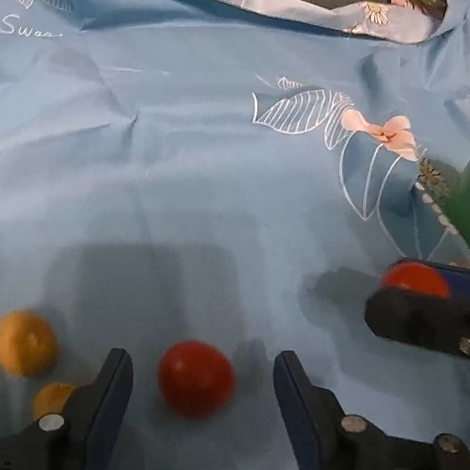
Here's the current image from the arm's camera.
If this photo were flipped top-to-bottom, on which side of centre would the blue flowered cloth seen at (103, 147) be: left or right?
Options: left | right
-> left
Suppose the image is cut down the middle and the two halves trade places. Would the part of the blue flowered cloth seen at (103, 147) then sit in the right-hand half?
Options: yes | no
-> yes
